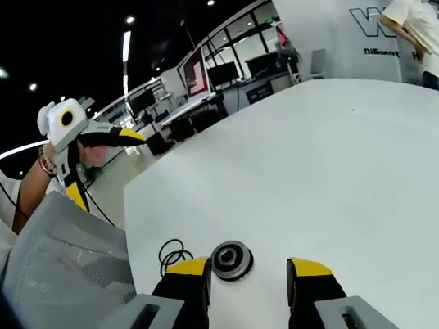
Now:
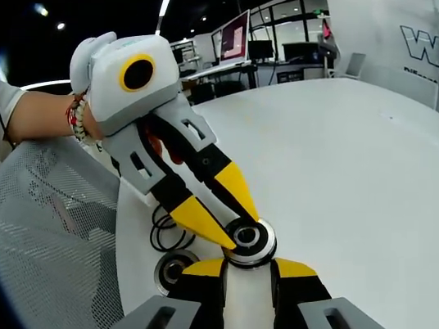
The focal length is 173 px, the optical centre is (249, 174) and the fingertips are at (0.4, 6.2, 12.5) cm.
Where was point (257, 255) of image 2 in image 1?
[236, 270]
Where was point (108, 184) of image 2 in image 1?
[114, 239]
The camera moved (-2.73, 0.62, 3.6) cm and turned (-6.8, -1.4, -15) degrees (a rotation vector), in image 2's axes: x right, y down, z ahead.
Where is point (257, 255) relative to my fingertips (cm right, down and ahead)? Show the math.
Match in image 1: (236, 270)
Lens distortion: too large to triangulate
Estimated depth ≈ 11.1 cm
Right of the camera ≈ 0.5 cm
Down from the camera ≈ 5.7 cm
From the fingertips = (right, down, depth) - fingertips = (0.5, 5.7, 11.1) - (0.4, 6.2, 12.5) = (0.1, -0.5, -1.4) cm
Between the fingers? yes
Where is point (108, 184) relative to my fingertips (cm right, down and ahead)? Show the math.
Match in image 1: (114, 239)
Lens distortion: too large to triangulate
Estimated depth ≈ 22.5 cm
Right of the camera ≈ -24.3 cm
Down from the camera ≈ 1.8 cm
From the fingertips = (right, down, depth) - fingertips = (-24.3, 1.8, 22.5) - (0.4, 6.2, 12.5) = (-24.7, -4.4, 10.0) cm
Between the fingers? no
